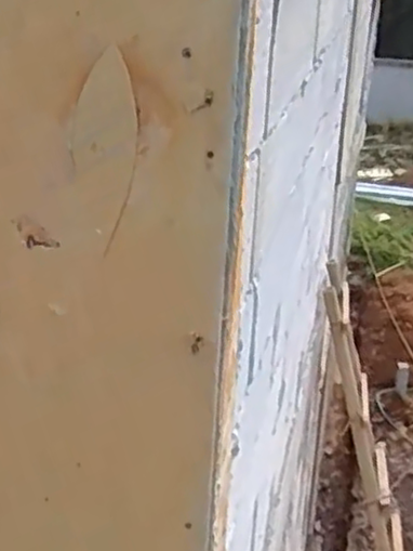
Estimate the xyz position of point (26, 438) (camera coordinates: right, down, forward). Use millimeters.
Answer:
(-137, 122, 570)

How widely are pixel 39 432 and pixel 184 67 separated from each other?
0.297 m

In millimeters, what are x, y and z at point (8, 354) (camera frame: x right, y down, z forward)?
(-146, 56, 542)

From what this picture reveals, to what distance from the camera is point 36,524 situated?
60.4 centimetres

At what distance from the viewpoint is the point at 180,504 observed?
569mm

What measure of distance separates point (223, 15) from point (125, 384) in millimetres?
265

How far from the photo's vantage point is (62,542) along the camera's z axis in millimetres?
609

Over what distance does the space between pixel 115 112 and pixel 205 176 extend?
7.1cm

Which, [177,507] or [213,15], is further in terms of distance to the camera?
[177,507]

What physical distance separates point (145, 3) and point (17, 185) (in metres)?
0.152

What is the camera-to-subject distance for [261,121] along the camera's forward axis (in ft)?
3.013

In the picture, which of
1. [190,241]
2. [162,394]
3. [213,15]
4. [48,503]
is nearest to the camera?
[213,15]

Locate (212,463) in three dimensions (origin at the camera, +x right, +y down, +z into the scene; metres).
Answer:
(0.003, 0.134, 0.552)

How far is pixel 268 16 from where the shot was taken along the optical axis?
34.46 inches

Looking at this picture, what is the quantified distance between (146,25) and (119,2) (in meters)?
0.021

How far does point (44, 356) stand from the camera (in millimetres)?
539

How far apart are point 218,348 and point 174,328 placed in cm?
3.3

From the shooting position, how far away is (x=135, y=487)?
0.569m

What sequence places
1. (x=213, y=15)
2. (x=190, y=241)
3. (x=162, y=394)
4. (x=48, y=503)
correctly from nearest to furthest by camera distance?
(x=213, y=15) < (x=190, y=241) < (x=162, y=394) < (x=48, y=503)

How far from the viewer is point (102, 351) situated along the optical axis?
1.726 feet

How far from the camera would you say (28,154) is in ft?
1.573

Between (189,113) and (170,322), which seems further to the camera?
(170,322)
